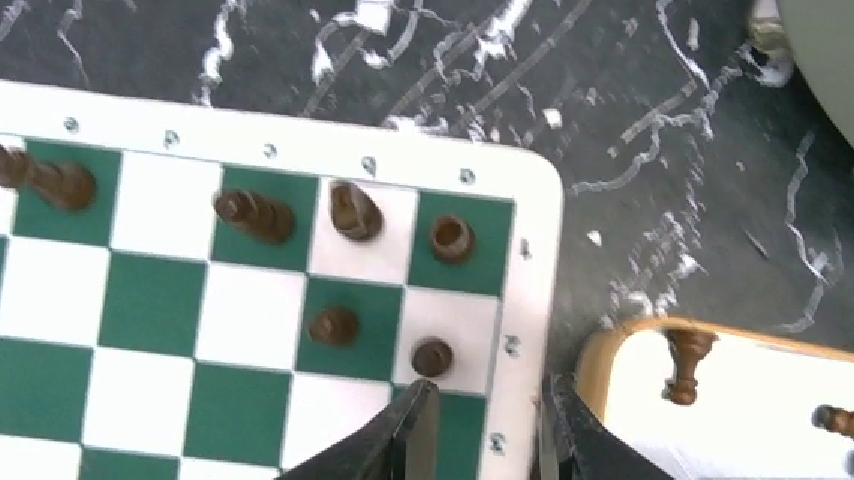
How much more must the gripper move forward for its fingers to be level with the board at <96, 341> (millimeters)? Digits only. 67
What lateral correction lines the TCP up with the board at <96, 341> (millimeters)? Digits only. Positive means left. 149
